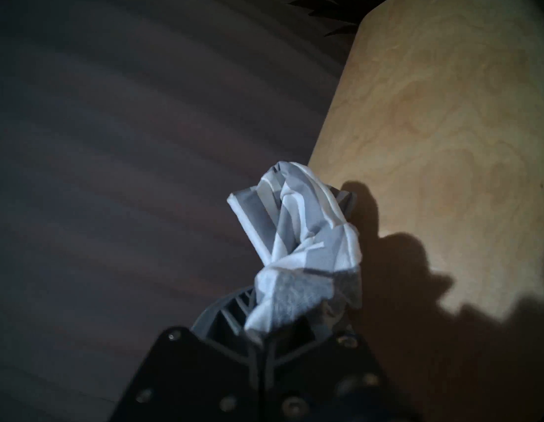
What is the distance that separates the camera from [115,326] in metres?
0.656

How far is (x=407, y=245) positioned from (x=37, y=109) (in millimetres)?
892

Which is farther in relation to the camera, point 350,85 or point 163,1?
point 163,1

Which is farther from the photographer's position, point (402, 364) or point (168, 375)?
point (402, 364)

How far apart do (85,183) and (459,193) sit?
78.7 centimetres

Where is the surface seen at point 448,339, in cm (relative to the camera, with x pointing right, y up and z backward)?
(8.7, -6.2, -10.3)

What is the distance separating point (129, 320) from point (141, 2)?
995 mm

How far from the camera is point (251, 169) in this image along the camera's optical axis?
788 millimetres

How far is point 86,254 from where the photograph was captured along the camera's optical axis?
0.614 m

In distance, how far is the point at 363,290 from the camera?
15.9 cm

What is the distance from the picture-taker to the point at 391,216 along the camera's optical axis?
0.165m

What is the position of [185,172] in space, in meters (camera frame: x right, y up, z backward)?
(-0.258, 0.116, -0.708)

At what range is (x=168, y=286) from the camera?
71.3cm

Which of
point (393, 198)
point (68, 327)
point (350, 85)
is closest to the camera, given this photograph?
point (393, 198)

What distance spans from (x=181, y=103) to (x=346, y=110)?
586 millimetres

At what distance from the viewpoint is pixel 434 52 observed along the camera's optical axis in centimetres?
17.9

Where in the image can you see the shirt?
[298, 244]

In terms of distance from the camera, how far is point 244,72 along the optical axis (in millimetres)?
759
